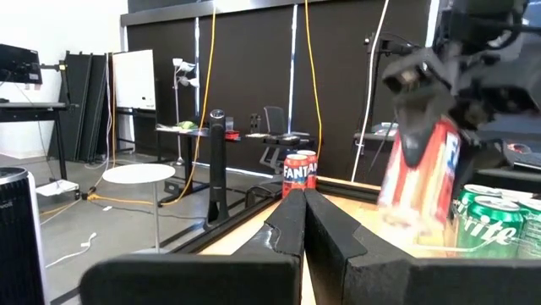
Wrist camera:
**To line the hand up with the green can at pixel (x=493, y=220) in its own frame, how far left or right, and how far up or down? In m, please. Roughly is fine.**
Right 0.30 m; down 0.16 m

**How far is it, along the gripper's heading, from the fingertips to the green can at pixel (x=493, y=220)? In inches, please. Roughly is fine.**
9 in

